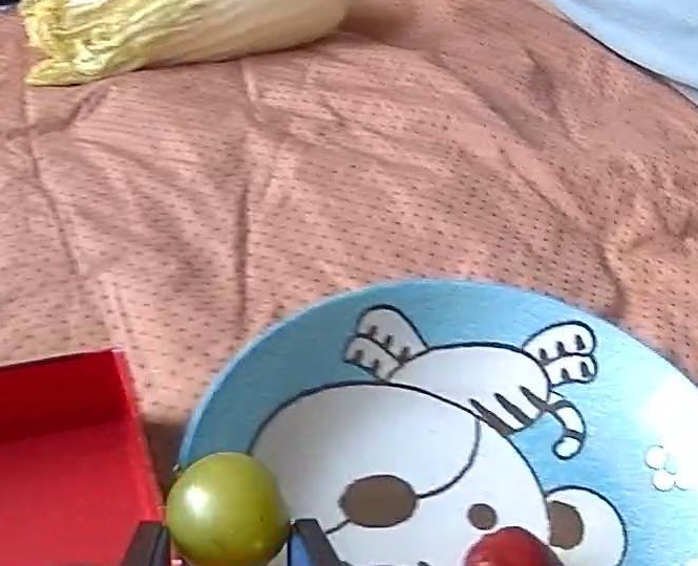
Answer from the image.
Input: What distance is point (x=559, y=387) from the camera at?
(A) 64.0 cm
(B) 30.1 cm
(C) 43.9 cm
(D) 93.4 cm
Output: (B)
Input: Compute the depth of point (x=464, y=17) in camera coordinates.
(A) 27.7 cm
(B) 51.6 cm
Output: (B)
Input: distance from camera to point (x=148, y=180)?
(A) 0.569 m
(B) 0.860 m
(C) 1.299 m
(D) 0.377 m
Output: (D)
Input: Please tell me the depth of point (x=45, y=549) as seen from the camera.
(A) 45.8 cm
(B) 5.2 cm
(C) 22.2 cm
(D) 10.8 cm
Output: (C)
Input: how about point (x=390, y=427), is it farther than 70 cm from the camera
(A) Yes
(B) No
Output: (B)
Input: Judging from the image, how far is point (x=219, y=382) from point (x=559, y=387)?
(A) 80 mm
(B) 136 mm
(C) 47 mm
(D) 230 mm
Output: (B)
